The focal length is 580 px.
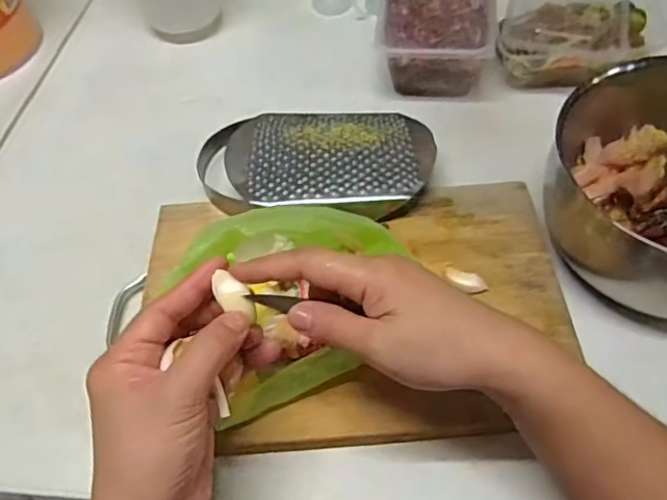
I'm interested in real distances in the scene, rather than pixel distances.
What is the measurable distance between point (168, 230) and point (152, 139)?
0.139 m

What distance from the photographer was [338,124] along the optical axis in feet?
1.770

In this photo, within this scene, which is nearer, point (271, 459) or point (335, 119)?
point (271, 459)

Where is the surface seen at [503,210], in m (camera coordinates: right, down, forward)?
(0.144, -0.033, 0.486)

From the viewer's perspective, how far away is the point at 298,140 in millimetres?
519

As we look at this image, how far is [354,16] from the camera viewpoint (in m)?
0.678

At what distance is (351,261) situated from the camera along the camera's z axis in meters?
0.304

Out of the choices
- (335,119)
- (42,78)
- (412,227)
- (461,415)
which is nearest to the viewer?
(461,415)

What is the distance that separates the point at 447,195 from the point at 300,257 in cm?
22.7

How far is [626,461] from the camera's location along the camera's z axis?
0.274 meters

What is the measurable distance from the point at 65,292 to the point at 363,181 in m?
0.262

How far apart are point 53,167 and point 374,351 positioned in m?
0.416

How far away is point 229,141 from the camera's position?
527 mm

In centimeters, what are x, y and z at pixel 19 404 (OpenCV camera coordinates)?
(-22.8, 11.3, 43.9)

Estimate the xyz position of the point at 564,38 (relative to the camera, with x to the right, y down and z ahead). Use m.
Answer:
(0.226, -0.206, 0.560)

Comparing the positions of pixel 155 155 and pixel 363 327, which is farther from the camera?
pixel 155 155

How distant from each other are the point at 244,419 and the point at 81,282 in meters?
0.215

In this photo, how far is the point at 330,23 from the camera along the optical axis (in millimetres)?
681

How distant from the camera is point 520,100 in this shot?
572 millimetres

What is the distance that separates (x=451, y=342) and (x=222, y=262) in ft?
0.445

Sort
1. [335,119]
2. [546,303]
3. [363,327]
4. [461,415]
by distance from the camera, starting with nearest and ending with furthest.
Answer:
[363,327]
[461,415]
[546,303]
[335,119]

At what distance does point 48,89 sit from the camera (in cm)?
63.2

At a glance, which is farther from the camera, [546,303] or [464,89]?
[464,89]
